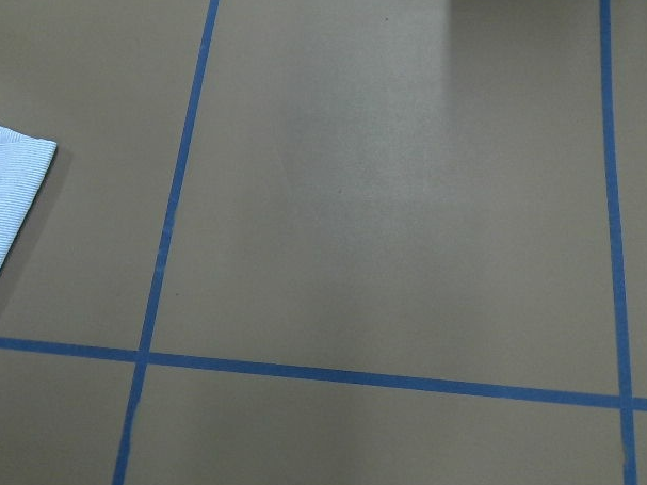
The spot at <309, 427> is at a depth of 15.8 inches.
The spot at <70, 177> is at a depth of 18.8 inches.
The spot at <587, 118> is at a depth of 18.3 inches.
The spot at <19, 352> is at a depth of 17.0 inches.
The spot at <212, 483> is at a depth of 15.5 inches.
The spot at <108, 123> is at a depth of 19.4 inches.
